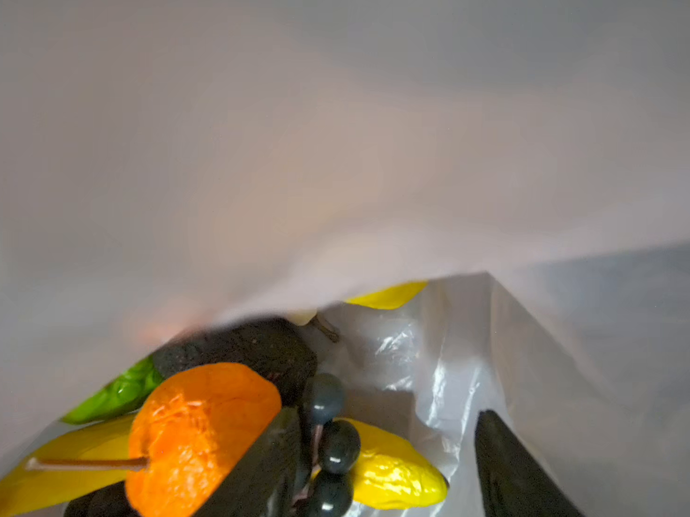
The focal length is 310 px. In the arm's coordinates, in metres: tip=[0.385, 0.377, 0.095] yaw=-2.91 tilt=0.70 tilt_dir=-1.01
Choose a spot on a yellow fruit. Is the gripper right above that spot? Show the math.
Yellow fruit: at (396, 480)
Spot straight below the gripper: (424, 372)
Error right in the picture ≈ -0.007 m
Error up in the picture ≈ -0.032 m
Picture right, in the arm's axes = (cos(yaw), sin(yaw)) = (cos(-2.91), sin(-2.91)) = (-0.973, -0.230)
Picture up, in the arm's axes = (-sin(yaw), cos(yaw)) = (0.230, -0.973)
Move = error right × picture right + error up × picture up = -0.007 × (-0.973, -0.230) + (-0.032) × (0.230, -0.973) = (-0.001, 0.033) m
Goal = tip + move = (0.385, 0.377) + (-0.001, 0.033) = (0.384, 0.410) m
Length of the move = √((-0.001)² + 0.033²) = 0.033 m
Lined up (within 0.02 m)? 0.033 ≥ 0.02, so no
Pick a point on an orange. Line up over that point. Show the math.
Orange: at (212, 408)
Spot straight below the gripper: (424, 372)
Error right in the picture ≈ -0.064 m
Error up in the picture ≈ 0.000 m
Picture right, in the arm's axes = (cos(yaw), sin(yaw)) = (cos(-2.91), sin(-2.91)) = (-0.973, -0.230)
Picture up, in the arm's axes = (-sin(yaw), cos(yaw)) = (0.230, -0.973)
Move = error right × picture right + error up × picture up = -0.064 × (-0.973, -0.230) + 0.000 × (0.230, -0.973) = (0.062, 0.015) m
Goal = tip + move = (0.385, 0.377) + (0.062, 0.015) = (0.447, 0.392) m
Length of the move = √(0.062² + 0.015²) = 0.064 m
Lined up to begin with (within 0.02 m)? 0.064 ≥ 0.02, so no
